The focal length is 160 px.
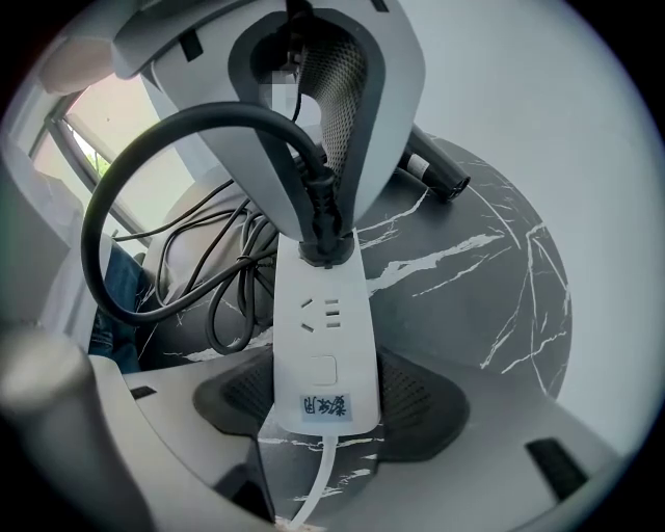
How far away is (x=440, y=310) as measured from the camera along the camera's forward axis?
108 mm

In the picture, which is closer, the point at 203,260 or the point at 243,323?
the point at 243,323

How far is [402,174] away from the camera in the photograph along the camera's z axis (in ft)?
0.676

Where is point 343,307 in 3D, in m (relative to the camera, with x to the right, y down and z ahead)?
(0.007, 0.022, 0.090)

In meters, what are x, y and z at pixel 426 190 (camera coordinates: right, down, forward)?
(0.132, -0.108, 0.184)

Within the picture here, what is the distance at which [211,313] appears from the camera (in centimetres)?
11.1

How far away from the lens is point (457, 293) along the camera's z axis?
11.2cm

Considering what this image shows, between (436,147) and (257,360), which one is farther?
(436,147)

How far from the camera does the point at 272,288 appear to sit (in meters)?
0.126

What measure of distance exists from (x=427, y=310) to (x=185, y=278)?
24.5 centimetres

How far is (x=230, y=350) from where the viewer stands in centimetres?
11.1

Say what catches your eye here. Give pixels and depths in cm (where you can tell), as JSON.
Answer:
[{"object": "white power strip", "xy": [316, 343], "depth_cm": 8.1}, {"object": "hair dryer", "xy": [435, 177], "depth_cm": 15.1}, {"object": "thin white lead", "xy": [314, 487]}, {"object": "black plug", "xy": [320, 245], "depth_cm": 7.8}, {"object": "black cord", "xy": [105, 197]}]

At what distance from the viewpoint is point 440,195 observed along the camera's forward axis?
16.3cm

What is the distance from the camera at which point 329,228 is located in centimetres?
7.0

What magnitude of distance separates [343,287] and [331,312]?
1.7 cm

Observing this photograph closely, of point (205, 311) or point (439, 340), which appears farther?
point (205, 311)

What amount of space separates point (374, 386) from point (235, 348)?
0.113m

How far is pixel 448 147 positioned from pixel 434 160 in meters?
0.296
